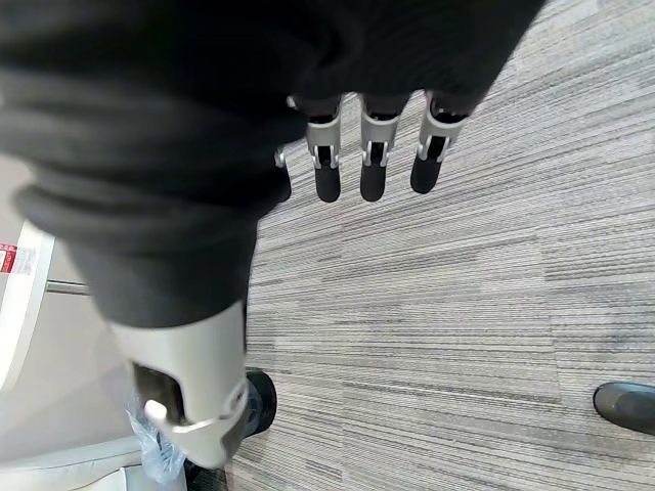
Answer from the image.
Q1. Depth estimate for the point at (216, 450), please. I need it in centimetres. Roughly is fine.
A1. 9

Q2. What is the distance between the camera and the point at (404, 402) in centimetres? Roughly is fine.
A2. 71

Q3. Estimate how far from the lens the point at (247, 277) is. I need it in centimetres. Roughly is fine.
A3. 8

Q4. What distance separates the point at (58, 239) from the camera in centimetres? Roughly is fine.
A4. 6

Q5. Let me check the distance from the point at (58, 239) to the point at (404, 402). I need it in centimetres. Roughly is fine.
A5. 76

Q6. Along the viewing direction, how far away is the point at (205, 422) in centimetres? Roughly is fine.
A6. 8

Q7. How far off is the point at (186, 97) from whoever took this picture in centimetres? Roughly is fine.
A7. 5

